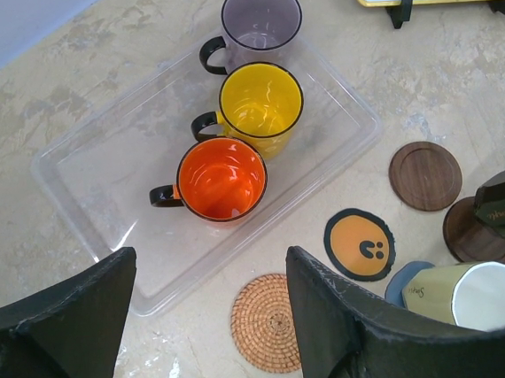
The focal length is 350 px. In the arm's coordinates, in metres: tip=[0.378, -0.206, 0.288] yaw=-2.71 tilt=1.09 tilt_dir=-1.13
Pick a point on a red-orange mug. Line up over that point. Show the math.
Red-orange mug: pixel (221, 178)
Spot straight below the gripper: (226, 275)
Offset right in the image ≈ -0.004 m
Offset up in the image ≈ 0.112 m
Image right, in the arm's axes = (cos(yaw), sin(yaw)) = (cos(-2.71), sin(-2.71)) = (-0.908, -0.418)
Image up, in the arm's axes = (-sin(yaw), cos(yaw)) = (0.418, -0.908)
Move = offset right * image right + offset up * image up = -0.004 * (-0.908, -0.418) + 0.112 * (0.418, -0.908) = (0.050, -0.100) m
Goal = tip + move = (0.378, -0.206) + (0.050, -0.100) = (0.428, -0.306) m
Length of the move = sqrt(0.050^2 + (-0.100)^2) = 0.112 m
Lined up before moving (within 0.02 m)? 0.112 >= 0.02, so no
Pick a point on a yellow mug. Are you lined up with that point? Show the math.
Yellow mug: pixel (261, 96)
Spot straight below the gripper: (226, 275)
Offset right in the image ≈ 0.044 m
Offset up in the image ≈ 0.209 m
Image right, in the arm's axes = (cos(yaw), sin(yaw)) = (cos(-2.71), sin(-2.71)) = (-0.908, -0.418)
Image up, in the arm's axes = (-sin(yaw), cos(yaw)) = (0.418, -0.908)
Move = offset right * image right + offset up * image up = 0.044 * (-0.908, -0.418) + 0.209 * (0.418, -0.908) = (0.047, -0.208) m
Goal = tip + move = (0.378, -0.206) + (0.047, -0.208) = (0.425, -0.414) m
Length of the move = sqrt(0.047^2 + (-0.208)^2) = 0.213 m
Lined up (within 0.02 m)? 0.213 >= 0.02, so no
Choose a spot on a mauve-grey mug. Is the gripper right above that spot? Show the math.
Mauve-grey mug: pixel (261, 12)
Spot straight below the gripper: (226, 275)
Offset right in the image ≈ 0.046 m
Offset up in the image ≈ 0.312 m
Image right, in the arm's axes = (cos(yaw), sin(yaw)) = (cos(-2.71), sin(-2.71)) = (-0.908, -0.418)
Image up, in the arm's axes = (-sin(yaw), cos(yaw)) = (0.418, -0.908)
Move = offset right * image right + offset up * image up = 0.046 * (-0.908, -0.418) + 0.312 * (0.418, -0.908) = (0.089, -0.303) m
Goal = tip + move = (0.378, -0.206) + (0.089, -0.303) = (0.467, -0.509) m
Length of the move = sqrt(0.089^2 + (-0.303)^2) = 0.316 m
Lined up (within 0.02 m)? 0.316 >= 0.02, so no
